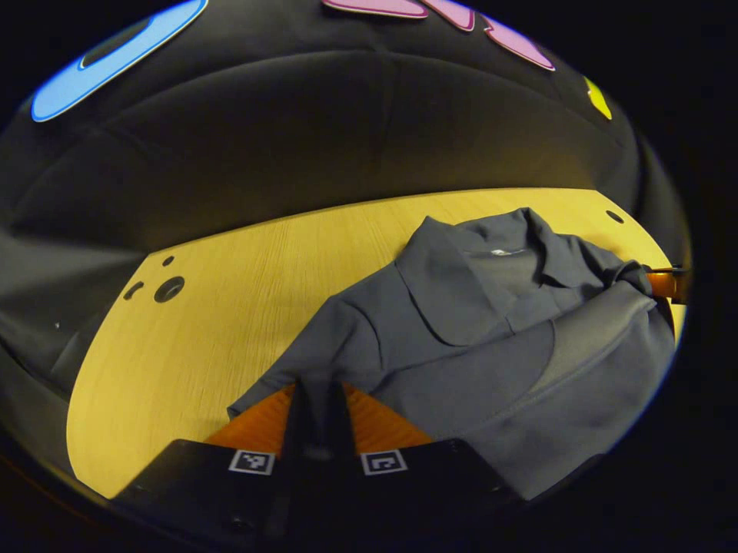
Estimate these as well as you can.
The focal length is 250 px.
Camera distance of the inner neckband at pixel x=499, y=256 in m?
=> 0.236 meters.
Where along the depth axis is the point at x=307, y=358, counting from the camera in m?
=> 0.156 meters.
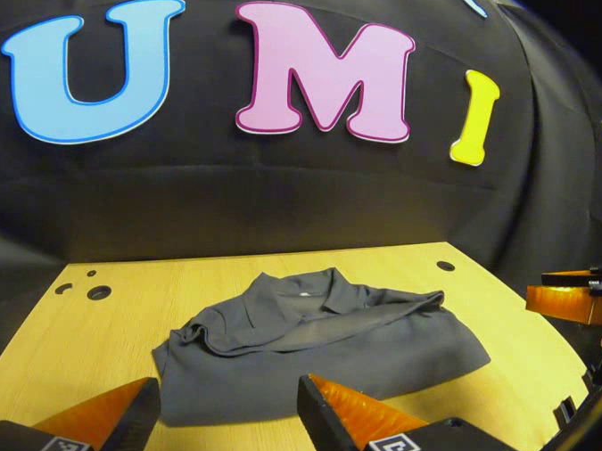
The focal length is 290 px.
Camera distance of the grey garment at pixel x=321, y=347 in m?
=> 0.395 meters.
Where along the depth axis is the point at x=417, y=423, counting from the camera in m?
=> 0.083 meters.
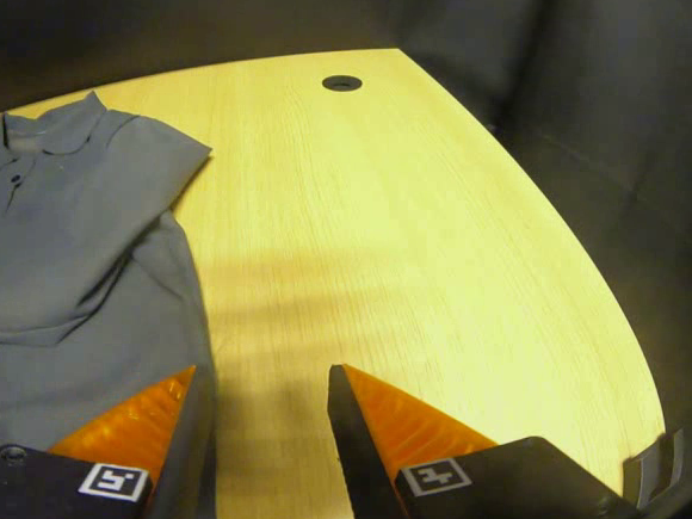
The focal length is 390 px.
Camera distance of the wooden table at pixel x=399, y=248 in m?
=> 0.278 meters.
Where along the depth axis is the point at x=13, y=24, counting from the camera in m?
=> 0.285 meters.
